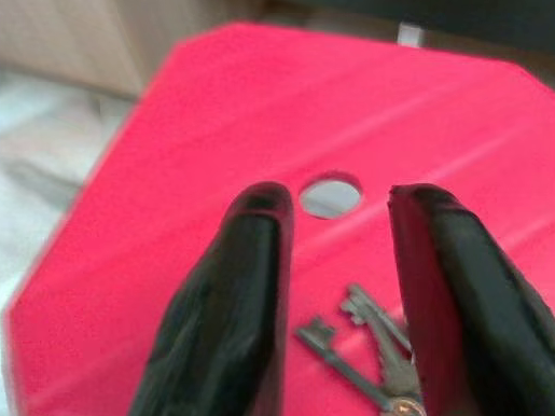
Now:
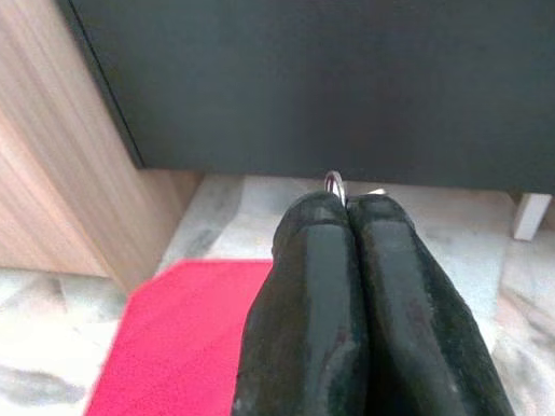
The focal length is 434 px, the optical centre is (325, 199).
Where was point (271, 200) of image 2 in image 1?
hidden
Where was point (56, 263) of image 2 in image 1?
[98, 73]
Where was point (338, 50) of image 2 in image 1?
out of view
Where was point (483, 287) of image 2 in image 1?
hidden
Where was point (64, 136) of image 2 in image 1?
out of view
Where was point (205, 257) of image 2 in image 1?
hidden
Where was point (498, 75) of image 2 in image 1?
out of view
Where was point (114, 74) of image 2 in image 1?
out of view
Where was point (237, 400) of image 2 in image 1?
on the gripper
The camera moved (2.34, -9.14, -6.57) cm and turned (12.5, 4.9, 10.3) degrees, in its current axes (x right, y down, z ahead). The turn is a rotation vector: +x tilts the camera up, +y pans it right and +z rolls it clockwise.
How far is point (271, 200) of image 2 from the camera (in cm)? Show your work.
In image 1: hidden, so can't triangulate
Depth by eye ≈ 104.1 cm
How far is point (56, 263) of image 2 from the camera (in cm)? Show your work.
In image 1: (98, 73)
Lens distortion: small
With the camera's turn undone = (98, 73) rotated by (-12.5, -4.9, -10.3) degrees = (45, 213)
Shift in y = 213 - 263 = -50 px
Pixels from centre = 213 - 199 = 14 px
Depth = (focal length × move down - pixels from centre × move ahead) / shift = (434 × (-9.14) - 14 × (-6.57)) / (-50) = (-3966.76 - (-91.98)) / (-50) = -3874.78 / (-50) = 77.5 cm
